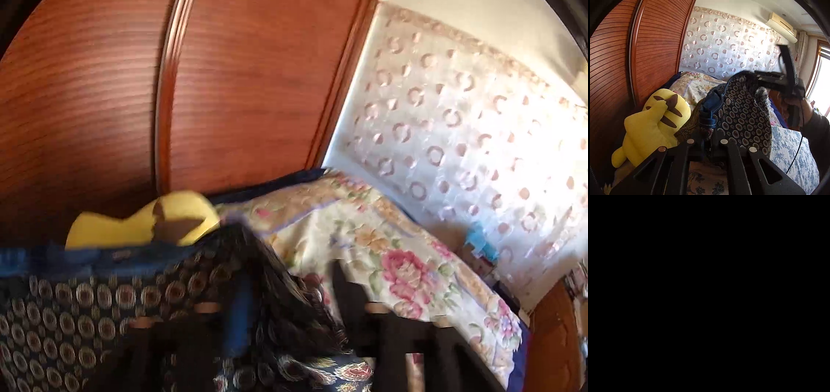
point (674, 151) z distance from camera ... 0.068 metres
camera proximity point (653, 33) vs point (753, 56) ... Point (653, 33)
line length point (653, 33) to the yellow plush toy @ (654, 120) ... 0.523 metres
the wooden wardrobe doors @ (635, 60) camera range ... 0.347 metres
